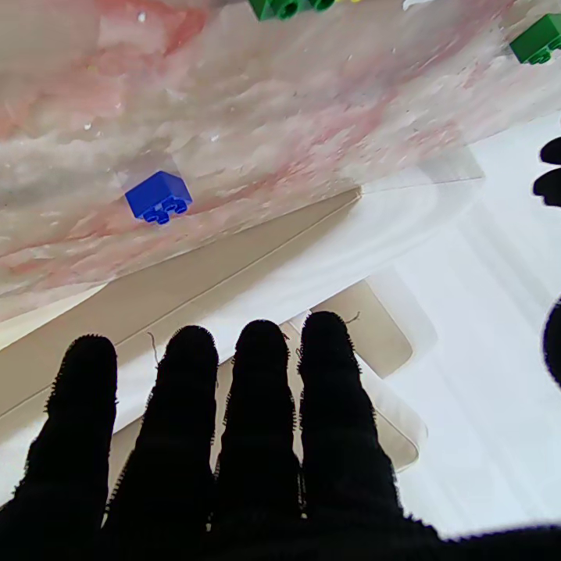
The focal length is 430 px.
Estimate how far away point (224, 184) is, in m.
0.356
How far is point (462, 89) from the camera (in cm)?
39.9
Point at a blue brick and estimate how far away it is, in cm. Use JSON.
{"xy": [159, 196], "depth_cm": 28.1}
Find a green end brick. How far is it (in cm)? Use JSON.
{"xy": [548, 36], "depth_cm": 32.5}
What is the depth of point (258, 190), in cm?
41.3
